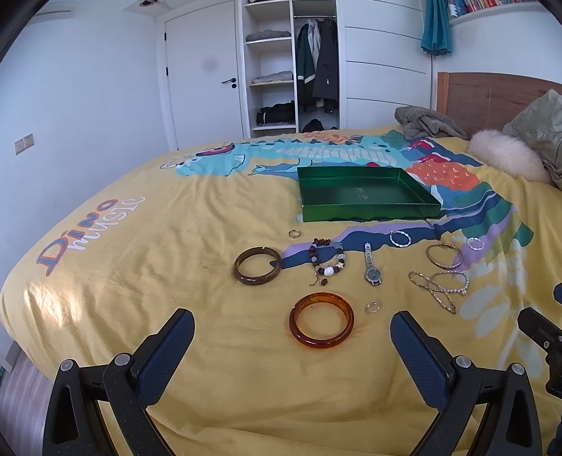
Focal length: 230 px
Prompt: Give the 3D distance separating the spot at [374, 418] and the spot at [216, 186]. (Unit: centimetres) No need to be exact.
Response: 61

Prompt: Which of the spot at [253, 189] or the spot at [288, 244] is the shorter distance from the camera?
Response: spot at [288, 244]

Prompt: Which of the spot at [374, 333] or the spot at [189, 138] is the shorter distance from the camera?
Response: spot at [374, 333]

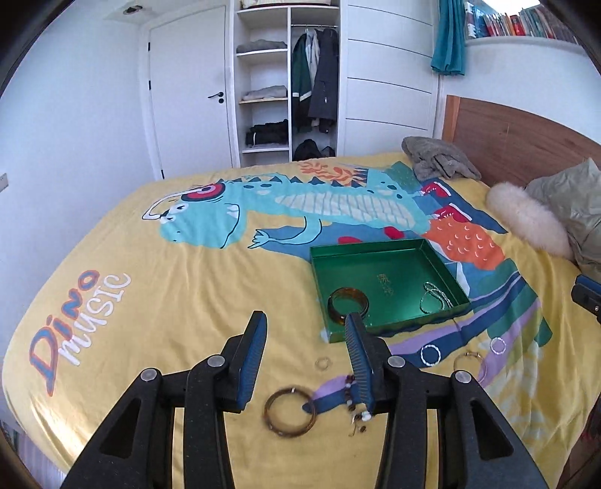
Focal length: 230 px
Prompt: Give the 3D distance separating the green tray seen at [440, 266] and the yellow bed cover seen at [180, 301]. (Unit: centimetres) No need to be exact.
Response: 58

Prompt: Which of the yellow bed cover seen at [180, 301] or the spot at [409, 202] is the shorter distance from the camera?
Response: yellow bed cover seen at [180, 301]

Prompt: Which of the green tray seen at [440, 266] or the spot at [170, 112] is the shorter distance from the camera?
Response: green tray seen at [440, 266]

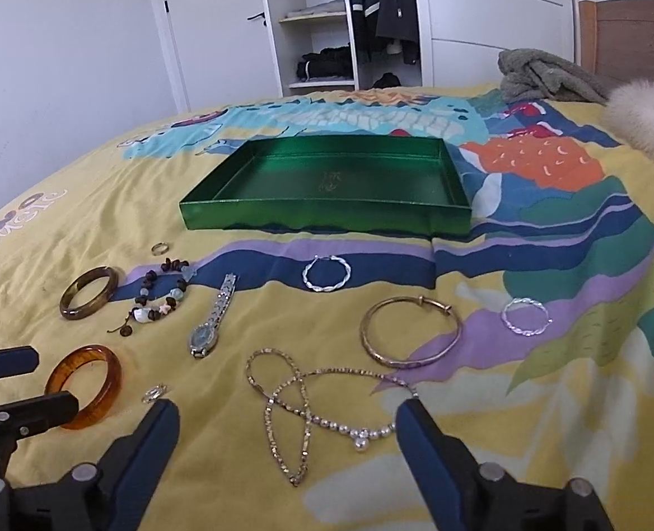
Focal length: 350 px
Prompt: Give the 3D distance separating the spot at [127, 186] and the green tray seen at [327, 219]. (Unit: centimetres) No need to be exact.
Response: 41

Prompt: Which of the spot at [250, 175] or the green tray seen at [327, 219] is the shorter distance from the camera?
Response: green tray seen at [327, 219]

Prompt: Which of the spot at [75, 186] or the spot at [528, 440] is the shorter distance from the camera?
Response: spot at [528, 440]

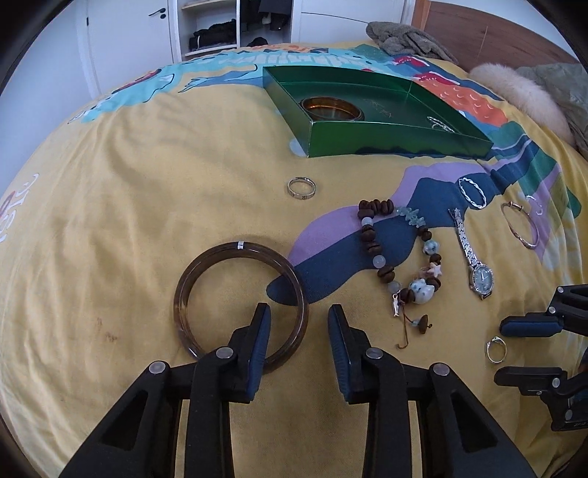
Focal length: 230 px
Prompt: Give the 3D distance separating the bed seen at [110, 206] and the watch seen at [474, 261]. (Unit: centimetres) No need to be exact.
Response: 30

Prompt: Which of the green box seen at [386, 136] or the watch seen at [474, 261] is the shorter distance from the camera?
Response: watch

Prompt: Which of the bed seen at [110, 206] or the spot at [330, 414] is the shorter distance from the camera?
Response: spot at [330, 414]

